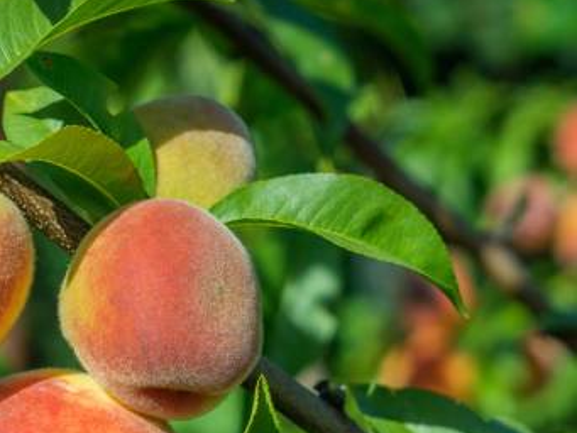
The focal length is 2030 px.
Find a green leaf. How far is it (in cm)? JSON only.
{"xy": [347, 220], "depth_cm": 56.6}
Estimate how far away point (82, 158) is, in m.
0.547
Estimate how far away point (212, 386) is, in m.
0.542
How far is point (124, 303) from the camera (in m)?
0.537
